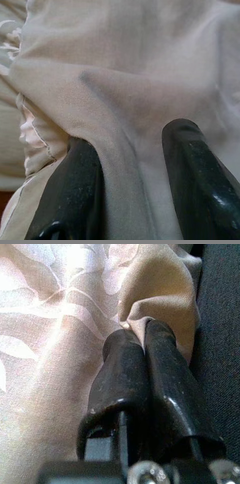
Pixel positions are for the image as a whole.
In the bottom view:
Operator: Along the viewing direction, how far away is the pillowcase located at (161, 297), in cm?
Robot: 10.4 cm
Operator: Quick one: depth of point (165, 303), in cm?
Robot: 10.6 cm
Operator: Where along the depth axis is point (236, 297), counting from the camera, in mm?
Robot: 147 mm
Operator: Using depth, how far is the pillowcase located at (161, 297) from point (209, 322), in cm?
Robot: 8.1 cm
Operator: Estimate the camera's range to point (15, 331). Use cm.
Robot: 10.3 cm
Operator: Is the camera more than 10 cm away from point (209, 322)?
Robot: yep
